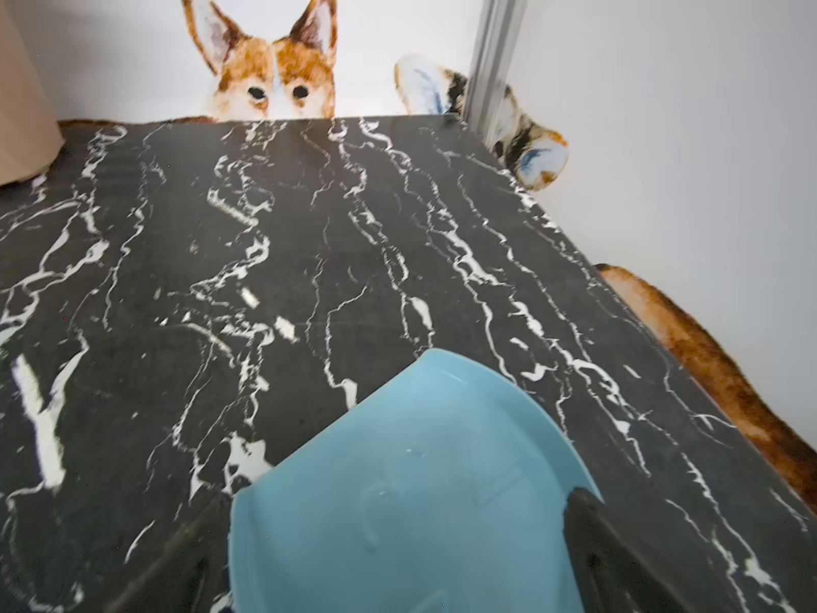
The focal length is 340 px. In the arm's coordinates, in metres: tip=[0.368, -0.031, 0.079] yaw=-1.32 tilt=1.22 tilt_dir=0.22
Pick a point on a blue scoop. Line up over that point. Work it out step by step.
Blue scoop: at (407, 514)
Spot straight below the gripper: (389, 551)
Gap right in the picture ~ 0.007 m
Gap up in the picture ~ 0.013 m
Picture right, in the arm's axes = (cos(yaw), sin(yaw)) = (cos(-1.32), sin(-1.32)) = (0.248, -0.969)
Picture up, in the arm's axes = (-sin(yaw), cos(yaw)) = (0.969, 0.248)
Move = gap right * picture right + gap up * picture up = 0.007 * (0.248, -0.969) + 0.013 * (0.969, 0.248) = (0.014, -0.004) m
Target = tip + move = (0.368, -0.031) + (0.014, -0.004) = (0.382, -0.035) m
Length of the move = sqrt(0.014**2 + (-0.004)**2) = 0.015 m
Already lined up (within 0.02 m)? 0.015 < 0.02, so yes
